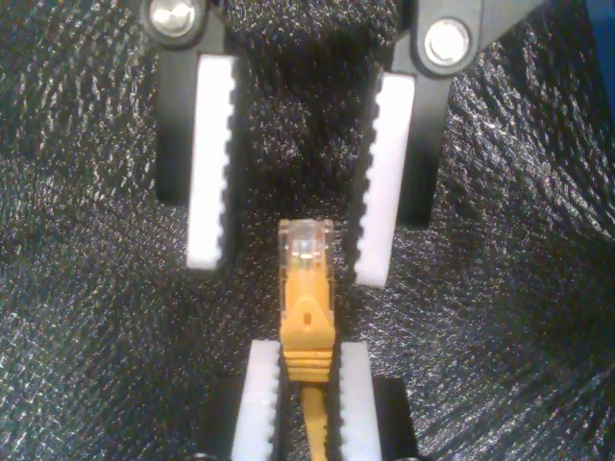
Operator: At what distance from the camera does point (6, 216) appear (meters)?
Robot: 0.420m from the camera.
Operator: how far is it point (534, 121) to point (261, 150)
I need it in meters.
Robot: Somewhere around 0.200m.
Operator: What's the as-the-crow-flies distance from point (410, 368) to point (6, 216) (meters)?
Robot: 0.306m or so.
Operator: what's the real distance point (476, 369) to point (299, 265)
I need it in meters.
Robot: My estimate is 0.320m.
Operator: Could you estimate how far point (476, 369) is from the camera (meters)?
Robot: Estimated at 0.410m.
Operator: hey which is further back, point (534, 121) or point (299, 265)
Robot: It's point (534, 121).
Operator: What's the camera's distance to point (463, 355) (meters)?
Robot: Point (463, 355) sits about 0.411m away.
